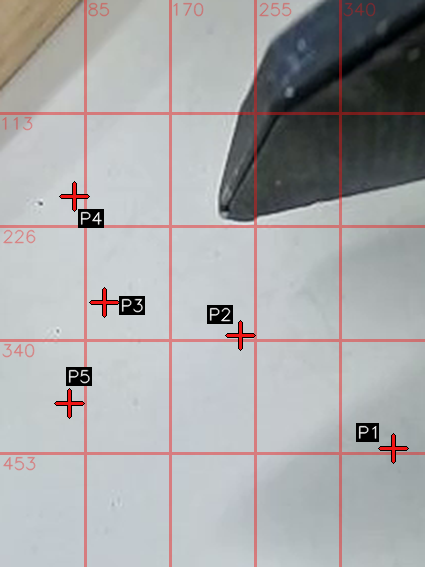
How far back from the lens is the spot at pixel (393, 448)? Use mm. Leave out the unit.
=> 105
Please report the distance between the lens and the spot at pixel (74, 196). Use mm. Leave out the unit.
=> 141
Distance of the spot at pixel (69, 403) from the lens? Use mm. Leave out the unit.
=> 133
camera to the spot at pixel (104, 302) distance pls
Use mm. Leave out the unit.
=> 134
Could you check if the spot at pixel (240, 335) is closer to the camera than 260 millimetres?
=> yep
